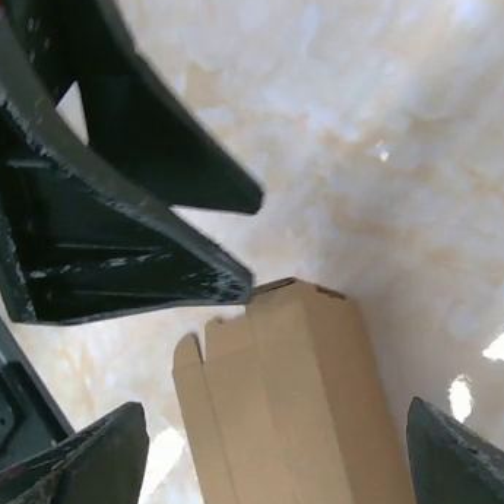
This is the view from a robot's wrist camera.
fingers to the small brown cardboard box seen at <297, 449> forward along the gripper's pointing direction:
2.8 centimetres
